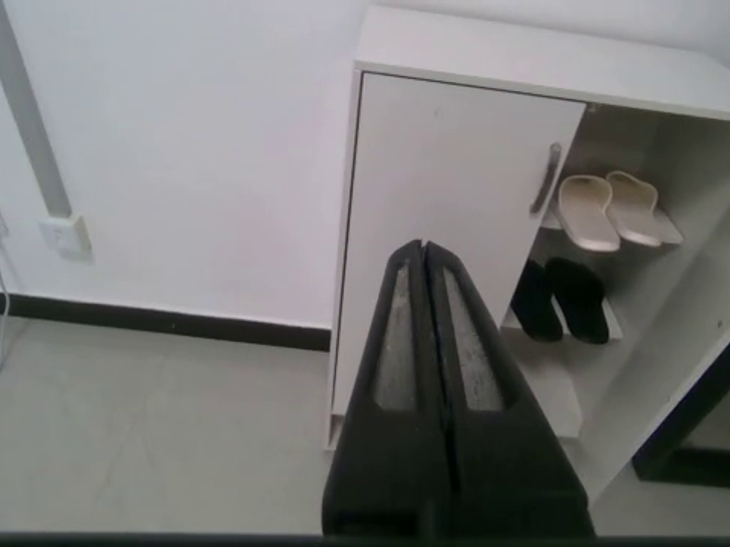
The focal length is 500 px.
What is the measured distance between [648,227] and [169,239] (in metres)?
0.786

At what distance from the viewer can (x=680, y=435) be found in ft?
2.674

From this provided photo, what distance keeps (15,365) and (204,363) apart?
35.6 cm

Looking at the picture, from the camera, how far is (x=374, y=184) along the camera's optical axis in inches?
21.28

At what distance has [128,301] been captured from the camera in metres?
1.041

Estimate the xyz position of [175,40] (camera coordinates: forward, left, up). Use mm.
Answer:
(715, 266, 328)

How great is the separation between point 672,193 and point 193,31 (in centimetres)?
70.9

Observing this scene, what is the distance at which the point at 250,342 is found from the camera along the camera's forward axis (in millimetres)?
1077

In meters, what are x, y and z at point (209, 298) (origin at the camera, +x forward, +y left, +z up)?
(1.021, 0.315, -0.051)

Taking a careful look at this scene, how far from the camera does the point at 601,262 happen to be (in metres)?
0.865

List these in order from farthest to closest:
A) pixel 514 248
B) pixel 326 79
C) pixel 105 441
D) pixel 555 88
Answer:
pixel 105 441 → pixel 326 79 → pixel 514 248 → pixel 555 88

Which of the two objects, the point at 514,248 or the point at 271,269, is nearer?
the point at 514,248

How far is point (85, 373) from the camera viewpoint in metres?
0.993

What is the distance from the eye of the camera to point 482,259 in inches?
23.85

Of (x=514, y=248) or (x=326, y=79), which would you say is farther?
(x=326, y=79)

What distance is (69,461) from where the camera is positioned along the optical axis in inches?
33.86

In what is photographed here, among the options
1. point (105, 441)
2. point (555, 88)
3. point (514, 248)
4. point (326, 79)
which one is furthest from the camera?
point (105, 441)

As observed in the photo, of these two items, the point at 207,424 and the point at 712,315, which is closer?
the point at 712,315

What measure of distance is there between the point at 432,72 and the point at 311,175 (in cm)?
39.5

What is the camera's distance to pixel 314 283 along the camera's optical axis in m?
0.978

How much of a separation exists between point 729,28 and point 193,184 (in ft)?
2.715

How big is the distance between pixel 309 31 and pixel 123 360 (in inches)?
28.74

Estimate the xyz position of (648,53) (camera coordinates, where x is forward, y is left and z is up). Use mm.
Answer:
(629, -363, 281)
